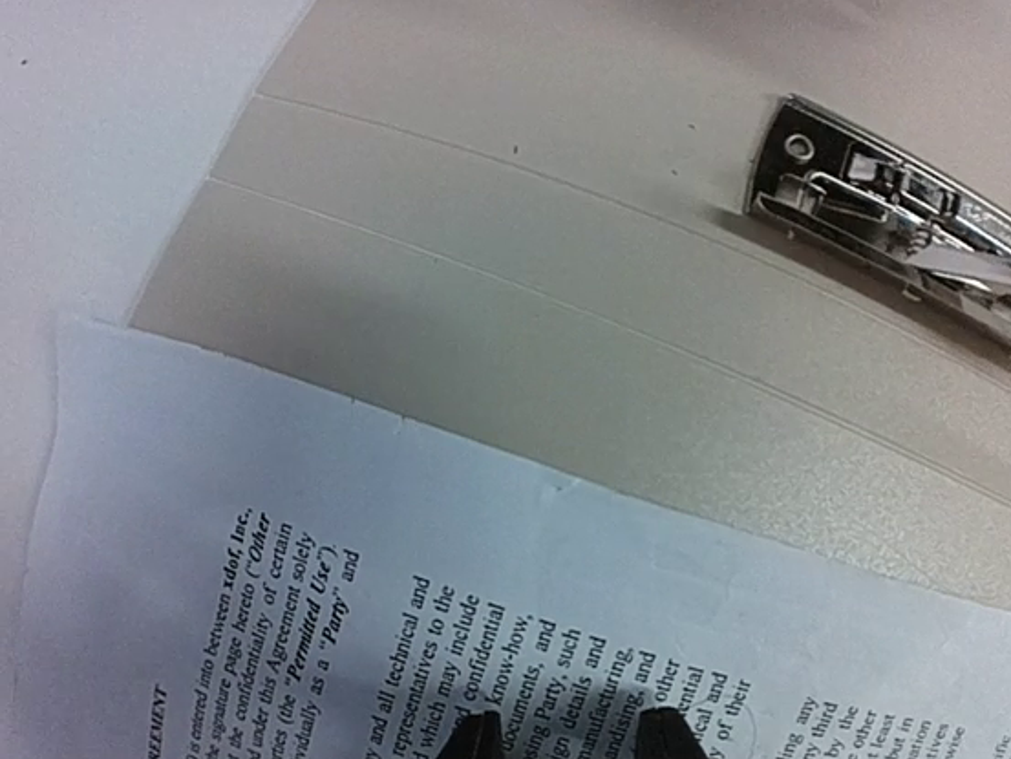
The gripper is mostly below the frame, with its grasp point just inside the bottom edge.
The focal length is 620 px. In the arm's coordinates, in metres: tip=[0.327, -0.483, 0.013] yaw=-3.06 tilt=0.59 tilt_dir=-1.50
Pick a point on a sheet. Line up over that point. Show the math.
Sheet: at (457, 615)
Where the gripper would land: (565, 740)
Error right in the image ≈ -0.017 m
Error up in the image ≈ 0.021 m
Image right, in the arm's axes = (cos(yaw), sin(yaw)) = (cos(-3.06), sin(-3.06)) = (-0.997, -0.082)
Image up, in the arm's axes = (-sin(yaw), cos(yaw)) = (0.082, -0.997)
Move = error right · image right + error up · image up = -0.017 · (-0.997, -0.082) + 0.021 · (0.082, -0.997) = (0.019, -0.020) m
New position = tip + move = (0.327, -0.483) + (0.019, -0.020) = (0.346, -0.503) m
Distance to move = √(0.019² + (-0.020)²) = 0.028 m
Lined up before the move (within 0.02 m)? 0.028 ≥ 0.02, so no
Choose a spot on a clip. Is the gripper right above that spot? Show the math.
Clip: at (942, 249)
Where the gripper would land: (565, 740)
Error right in the image ≈ 0.069 m
Error up in the image ≈ 0.084 m
Image right, in the arm's axes = (cos(yaw), sin(yaw)) = (cos(-3.06), sin(-3.06)) = (-0.997, -0.082)
Image up, in the arm's axes = (-sin(yaw), cos(yaw)) = (0.082, -0.997)
Move = error right · image right + error up · image up = 0.069 · (-0.997, -0.082) + 0.084 · (0.082, -0.997) = (-0.062, -0.089) m
New position = tip + move = (0.327, -0.483) + (-0.062, -0.089) = (0.265, -0.572) m
Distance to move = √((-0.062)² + (-0.089)²) = 0.108 m
Lined up (within 0.02 m)? 0.108 ≥ 0.02, so no
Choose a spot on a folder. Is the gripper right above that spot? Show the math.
Folder: at (549, 304)
Where the gripper would land: (565, 740)
Error right in the image ≈ -0.003 m
Error up in the image ≈ 0.072 m
Image right, in the arm's axes = (cos(yaw), sin(yaw)) = (cos(-3.06), sin(-3.06)) = (-0.997, -0.082)
Image up, in the arm's axes = (-sin(yaw), cos(yaw)) = (0.082, -0.997)
Move = error right · image right + error up · image up = -0.003 · (-0.997, -0.082) + 0.072 · (0.082, -0.997) = (0.009, -0.072) m
New position = tip + move = (0.327, -0.483) + (0.009, -0.072) = (0.336, -0.555) m
Distance to move = √(0.009² + (-0.072)²) = 0.073 m
Lined up (within 0.02 m)? 0.073 ≥ 0.02, so no
